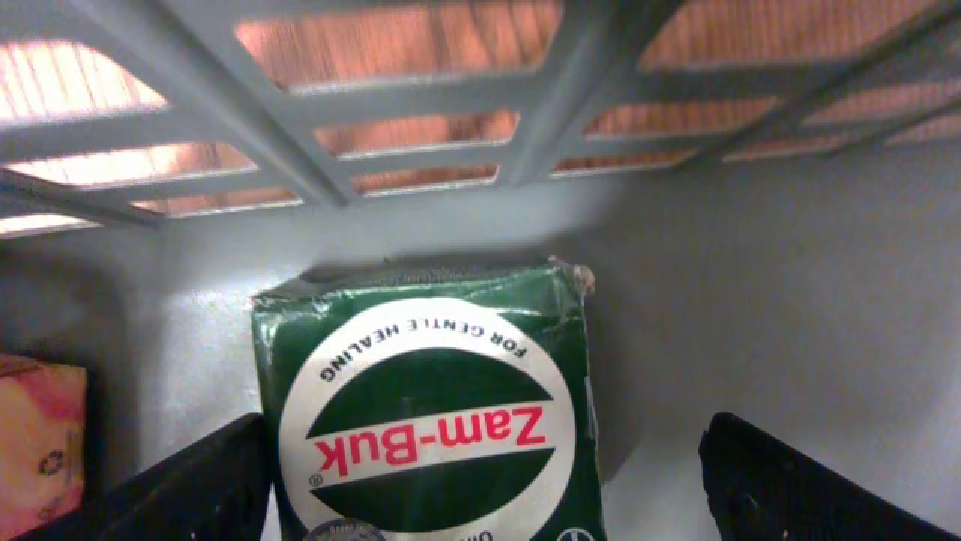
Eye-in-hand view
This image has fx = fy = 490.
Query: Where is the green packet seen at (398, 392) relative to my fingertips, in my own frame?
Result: 1.5cm to the left; 1.3cm up; 0.1cm back.
